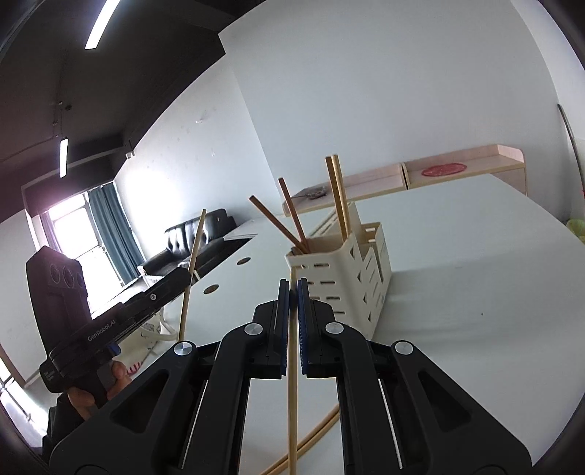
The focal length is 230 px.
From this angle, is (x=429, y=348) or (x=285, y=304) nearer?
(x=285, y=304)

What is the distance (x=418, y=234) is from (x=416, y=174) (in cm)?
92.3

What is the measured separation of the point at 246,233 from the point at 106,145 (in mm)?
3678

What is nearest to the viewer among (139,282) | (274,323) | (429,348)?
(274,323)

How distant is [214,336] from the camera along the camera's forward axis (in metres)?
0.452

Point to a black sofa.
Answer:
(189,238)

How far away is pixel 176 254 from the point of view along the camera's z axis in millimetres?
3036

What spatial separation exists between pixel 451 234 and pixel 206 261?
6.763ft

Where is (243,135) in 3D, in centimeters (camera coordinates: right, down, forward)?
(-48.9, -99.7, 215.4)

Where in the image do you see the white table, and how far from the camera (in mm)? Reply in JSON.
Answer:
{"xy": [475, 292], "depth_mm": 278}

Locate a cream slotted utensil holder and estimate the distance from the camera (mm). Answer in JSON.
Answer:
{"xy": [344, 270], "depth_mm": 250}

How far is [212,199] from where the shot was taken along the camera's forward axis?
2.731 meters

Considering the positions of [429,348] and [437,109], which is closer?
[429,348]

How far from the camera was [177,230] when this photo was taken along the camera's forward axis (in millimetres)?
3010

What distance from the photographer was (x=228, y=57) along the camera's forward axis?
1.589 metres

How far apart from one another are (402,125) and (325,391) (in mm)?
1593

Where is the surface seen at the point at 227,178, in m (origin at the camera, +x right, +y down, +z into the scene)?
(-0.732, -0.604, 2.489)

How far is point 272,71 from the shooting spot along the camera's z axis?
59.39 inches

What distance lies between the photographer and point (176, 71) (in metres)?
2.098

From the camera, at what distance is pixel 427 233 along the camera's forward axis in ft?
1.754

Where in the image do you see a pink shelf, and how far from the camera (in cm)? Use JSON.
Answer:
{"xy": [457, 172], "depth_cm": 98.9}
